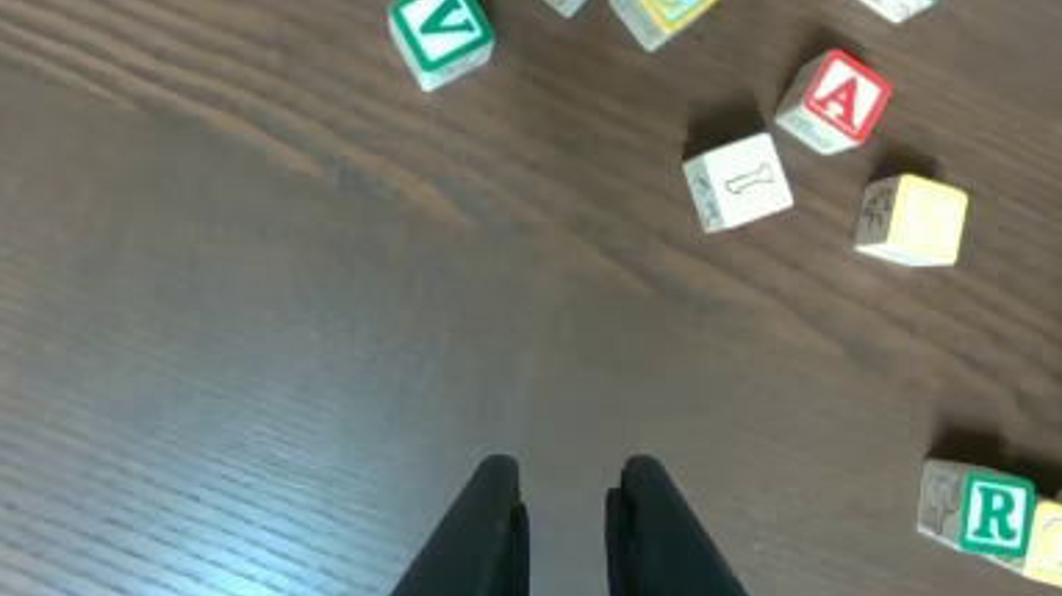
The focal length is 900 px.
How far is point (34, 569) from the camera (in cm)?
32.0
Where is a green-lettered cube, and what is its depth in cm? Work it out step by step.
Location: (439, 31)
Endpoints: (402, 51), (481, 12)
Span in pixels = √((481 - 402)² + (51 - 12)²) = 88 px
Real span ≈ 3.3 cm
Distance = focal length · real span / span in pixels = 900 · 3.3 / 88 = 33.8 cm
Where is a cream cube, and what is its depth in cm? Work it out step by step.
Location: (916, 212)
Endpoints: (860, 211), (960, 230)
Span in pixels = √((960 - 860)² + (230 - 211)²) = 102 px
Real span ≈ 3.9 cm
Distance = focal length · real span / span in pixels = 900 · 3.9 / 102 = 34.4 cm
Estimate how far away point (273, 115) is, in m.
0.352
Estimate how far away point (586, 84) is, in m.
0.372
